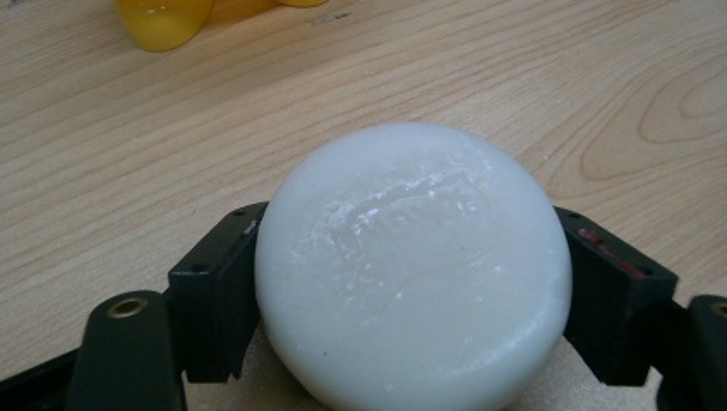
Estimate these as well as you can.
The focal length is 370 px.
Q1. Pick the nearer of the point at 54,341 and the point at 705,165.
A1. The point at 54,341 sits closer.

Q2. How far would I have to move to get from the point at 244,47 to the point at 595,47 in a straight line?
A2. Somewhere around 14.2 cm.

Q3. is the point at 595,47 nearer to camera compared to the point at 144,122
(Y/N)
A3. N

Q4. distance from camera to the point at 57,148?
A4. About 12.3 cm.

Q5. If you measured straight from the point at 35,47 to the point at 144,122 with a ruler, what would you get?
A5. The distance is about 6.2 cm.

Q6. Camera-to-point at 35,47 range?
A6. Maybe 14.3 cm.

